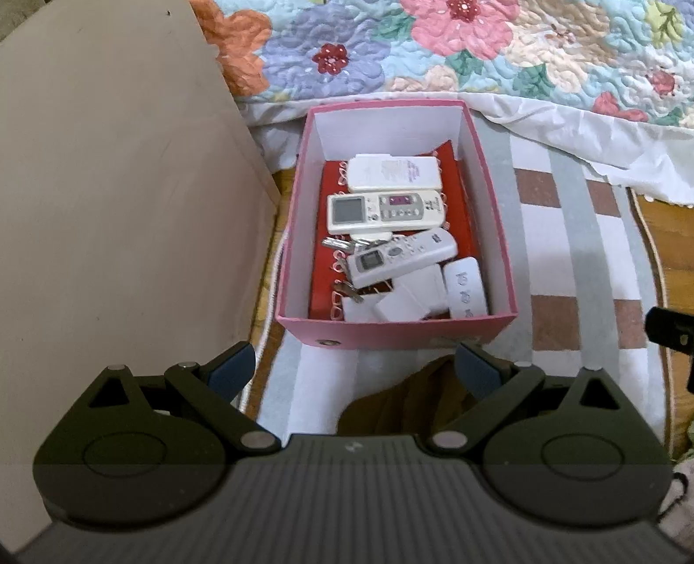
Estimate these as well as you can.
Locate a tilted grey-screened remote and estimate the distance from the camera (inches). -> (402, 258), 13.7 inches
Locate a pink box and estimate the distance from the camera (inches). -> (304, 244), 14.2 inches
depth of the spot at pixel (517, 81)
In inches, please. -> 13.7 inches
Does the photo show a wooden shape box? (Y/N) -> N
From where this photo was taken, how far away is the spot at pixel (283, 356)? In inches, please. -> 14.6 inches
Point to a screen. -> (349, 211)
